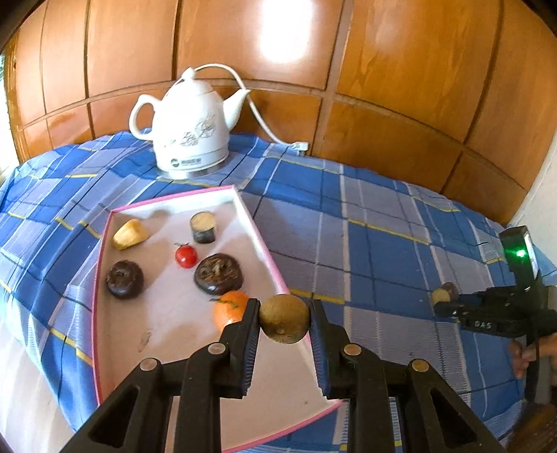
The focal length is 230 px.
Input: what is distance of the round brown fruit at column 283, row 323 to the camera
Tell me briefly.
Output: I'd say 3.8 in.
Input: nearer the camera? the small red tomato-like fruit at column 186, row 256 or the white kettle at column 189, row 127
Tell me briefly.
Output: It looks like the small red tomato-like fruit is nearer.
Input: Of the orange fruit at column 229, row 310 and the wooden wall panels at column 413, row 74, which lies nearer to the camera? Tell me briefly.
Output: Closer: the orange fruit
